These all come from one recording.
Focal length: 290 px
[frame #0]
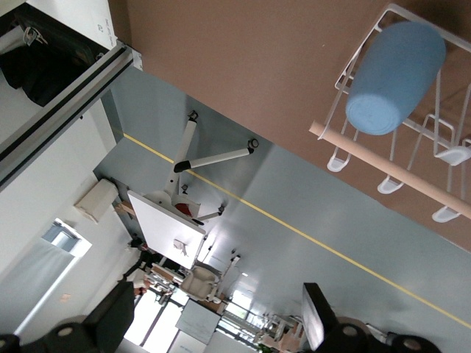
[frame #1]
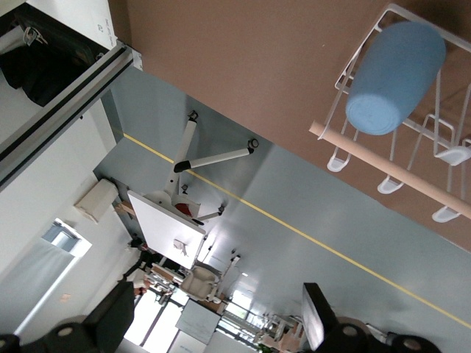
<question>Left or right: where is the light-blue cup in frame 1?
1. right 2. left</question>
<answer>1.</answer>
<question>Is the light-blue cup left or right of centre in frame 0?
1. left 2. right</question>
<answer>2.</answer>
